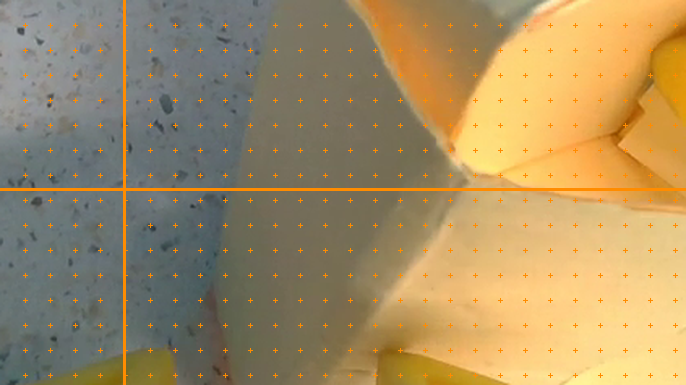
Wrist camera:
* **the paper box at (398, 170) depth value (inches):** 2.8
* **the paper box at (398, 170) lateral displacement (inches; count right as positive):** +0.5
